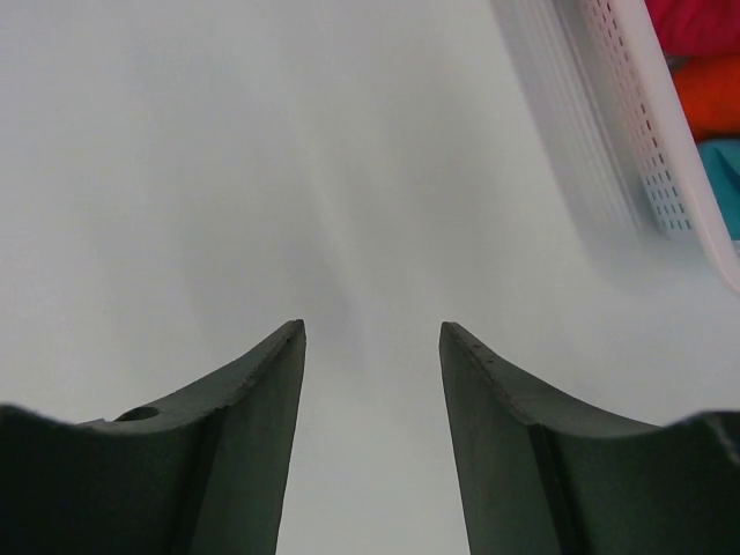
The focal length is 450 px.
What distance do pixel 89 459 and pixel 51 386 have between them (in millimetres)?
387

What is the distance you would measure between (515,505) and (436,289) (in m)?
0.265

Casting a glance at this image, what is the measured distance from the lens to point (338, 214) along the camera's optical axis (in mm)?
337

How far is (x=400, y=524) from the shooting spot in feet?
1.117

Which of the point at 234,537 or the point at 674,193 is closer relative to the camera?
the point at 234,537

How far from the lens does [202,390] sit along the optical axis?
0.089 meters

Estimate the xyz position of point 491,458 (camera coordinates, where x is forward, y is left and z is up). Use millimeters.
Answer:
(86, -22, -34)

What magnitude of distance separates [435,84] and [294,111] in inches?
4.19

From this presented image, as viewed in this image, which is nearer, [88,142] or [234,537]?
[234,537]

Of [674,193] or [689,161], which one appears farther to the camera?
[674,193]

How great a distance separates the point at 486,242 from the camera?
0.332 meters

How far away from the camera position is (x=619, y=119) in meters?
0.325

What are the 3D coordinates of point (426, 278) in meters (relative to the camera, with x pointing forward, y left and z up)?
(0.335, -0.037, 0.002)

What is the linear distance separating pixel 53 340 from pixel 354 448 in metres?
0.250

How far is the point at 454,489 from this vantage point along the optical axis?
337 mm

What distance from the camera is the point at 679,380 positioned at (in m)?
0.328

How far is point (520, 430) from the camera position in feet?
0.226

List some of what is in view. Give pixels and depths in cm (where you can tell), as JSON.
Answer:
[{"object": "basket", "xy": [642, 127]}, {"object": "counter", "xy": [208, 162], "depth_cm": 34.1}]
